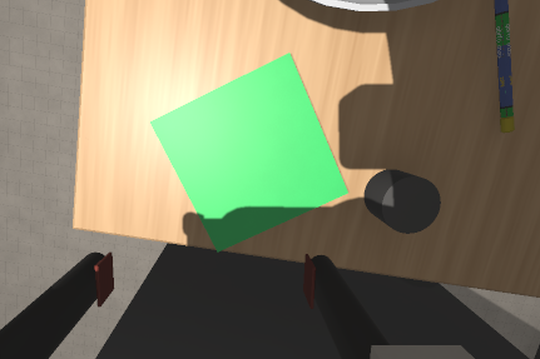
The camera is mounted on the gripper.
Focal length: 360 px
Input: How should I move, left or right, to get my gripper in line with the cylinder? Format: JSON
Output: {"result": "right"}
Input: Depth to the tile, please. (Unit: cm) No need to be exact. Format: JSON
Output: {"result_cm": 24}
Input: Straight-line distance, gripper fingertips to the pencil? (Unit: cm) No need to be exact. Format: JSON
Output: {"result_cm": 22}
